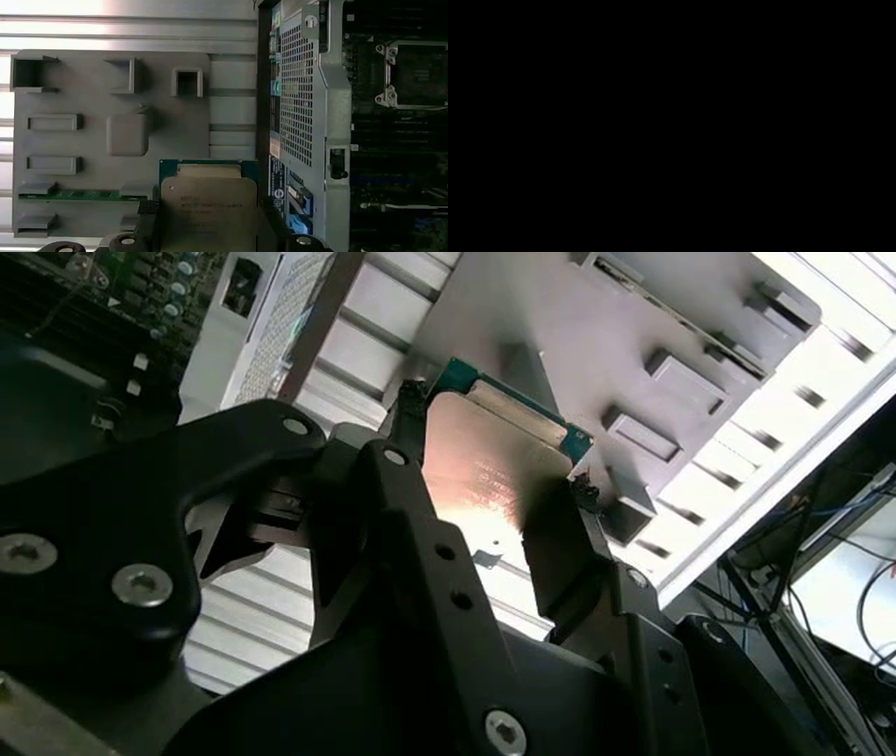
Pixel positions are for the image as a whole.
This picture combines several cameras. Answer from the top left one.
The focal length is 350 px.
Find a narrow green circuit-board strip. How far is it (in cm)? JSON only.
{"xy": [88, 194], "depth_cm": 37.2}
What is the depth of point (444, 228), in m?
0.376
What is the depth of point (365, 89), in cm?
37.6
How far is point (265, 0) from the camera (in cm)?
35.9
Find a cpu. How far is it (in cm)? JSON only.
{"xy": [206, 222], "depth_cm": 15.2}
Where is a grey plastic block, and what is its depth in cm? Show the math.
Position in the image: (110, 139)
Endpoints: (127, 113), (127, 156)
Apparent size = 156 − 113 = 43 px
Real size ≈ 3.1 cm
Distance = focal length × real size / apparent size = 350 × 3.1 / 43 = 25.2 cm
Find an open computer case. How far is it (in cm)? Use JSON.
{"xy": [317, 65], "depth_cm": 24.4}
